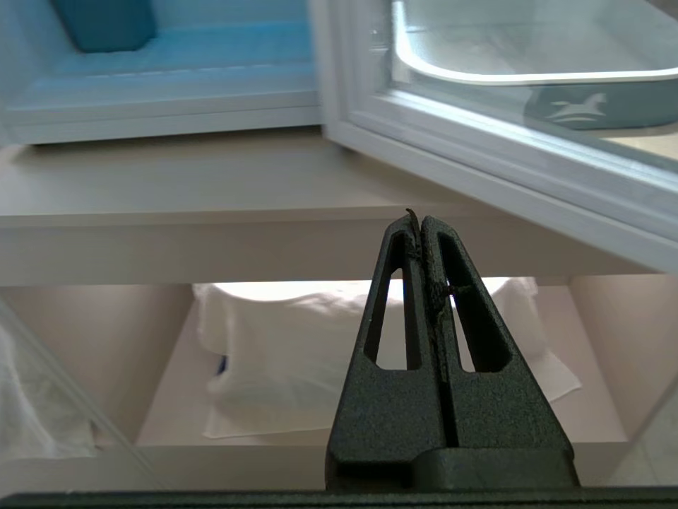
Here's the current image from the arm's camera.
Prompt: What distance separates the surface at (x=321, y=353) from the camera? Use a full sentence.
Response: The surface at (x=321, y=353) has a depth from the camera of 73.8 cm.

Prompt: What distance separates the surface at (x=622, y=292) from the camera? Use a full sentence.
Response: The surface at (x=622, y=292) has a depth from the camera of 72.6 cm.

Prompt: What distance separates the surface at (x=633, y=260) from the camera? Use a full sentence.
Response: The surface at (x=633, y=260) has a depth from the camera of 29.0 cm.

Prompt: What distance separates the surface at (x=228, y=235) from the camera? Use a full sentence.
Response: The surface at (x=228, y=235) has a depth from the camera of 44.4 cm.

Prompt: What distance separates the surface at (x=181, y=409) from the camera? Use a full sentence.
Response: The surface at (x=181, y=409) has a depth from the camera of 84.4 cm.

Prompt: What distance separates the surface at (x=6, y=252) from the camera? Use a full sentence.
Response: The surface at (x=6, y=252) has a depth from the camera of 48.5 cm.

